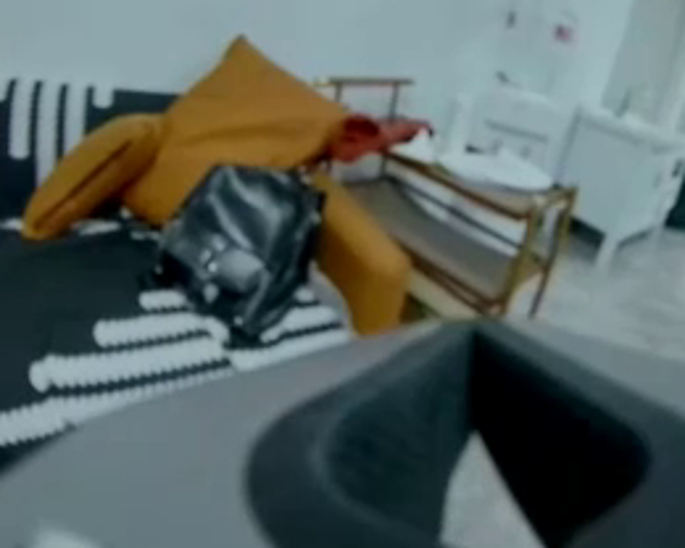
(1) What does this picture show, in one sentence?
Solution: It shows a blurry indoor view of a sofa with cushions and a dark bag, next to a tiered cart, with a grey object in the foreground.
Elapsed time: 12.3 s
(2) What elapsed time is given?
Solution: The elapsed time given is 12.3 s.
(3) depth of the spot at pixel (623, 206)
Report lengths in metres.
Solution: 1.77
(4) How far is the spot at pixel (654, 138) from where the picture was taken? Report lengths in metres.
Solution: 1.53
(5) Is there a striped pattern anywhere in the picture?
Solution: Yes, there are white stripes on a dark fabric.
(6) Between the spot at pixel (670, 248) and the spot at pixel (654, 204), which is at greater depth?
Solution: spot at pixel (670, 248)
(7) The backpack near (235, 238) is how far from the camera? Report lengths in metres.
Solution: 0.79
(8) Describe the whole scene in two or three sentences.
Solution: A dark bag rests on a black-and-white striped cover on an orange-brown sofa, with cushions of a similar colour behind it. Beside the sofa is a tiered cart or shelf with a reddish cloth and white items on top, and white furniture stands in the background. A large grey object with a dark opening fills the foreground, and the image is blurry.
